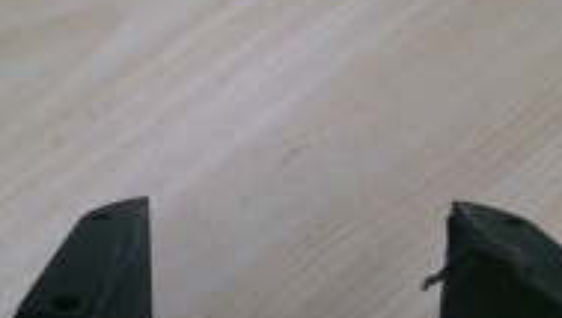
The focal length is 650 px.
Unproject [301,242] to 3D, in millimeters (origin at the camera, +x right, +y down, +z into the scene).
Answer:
(4, 18, 139)

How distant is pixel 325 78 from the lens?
0.535 ft

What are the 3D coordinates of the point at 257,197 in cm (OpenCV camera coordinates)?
(-0.5, 0.9, 14.4)

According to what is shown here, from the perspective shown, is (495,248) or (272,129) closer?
(495,248)

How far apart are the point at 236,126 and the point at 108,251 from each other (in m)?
0.07

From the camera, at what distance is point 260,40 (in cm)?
16.7

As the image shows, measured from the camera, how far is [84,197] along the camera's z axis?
138 mm

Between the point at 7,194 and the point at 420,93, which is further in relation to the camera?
the point at 420,93

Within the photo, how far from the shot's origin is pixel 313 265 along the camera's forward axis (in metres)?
0.14

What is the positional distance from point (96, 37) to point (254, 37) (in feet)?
0.13

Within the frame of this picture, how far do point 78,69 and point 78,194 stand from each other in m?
0.03

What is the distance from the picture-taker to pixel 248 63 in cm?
16.3

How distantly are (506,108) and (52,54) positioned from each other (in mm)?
112

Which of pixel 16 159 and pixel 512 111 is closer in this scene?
pixel 16 159

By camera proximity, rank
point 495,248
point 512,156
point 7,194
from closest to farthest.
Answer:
point 495,248
point 7,194
point 512,156

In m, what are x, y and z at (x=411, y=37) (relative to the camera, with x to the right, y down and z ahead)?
(0.034, -0.031, 0.173)

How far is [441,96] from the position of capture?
0.539 feet

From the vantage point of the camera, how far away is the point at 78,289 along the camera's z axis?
0.07 metres

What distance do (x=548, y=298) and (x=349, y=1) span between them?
4.65 inches

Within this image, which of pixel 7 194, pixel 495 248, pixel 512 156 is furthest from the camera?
pixel 512 156

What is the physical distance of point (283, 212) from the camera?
0.14m

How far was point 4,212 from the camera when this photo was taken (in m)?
0.13

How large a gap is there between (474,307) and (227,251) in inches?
2.34
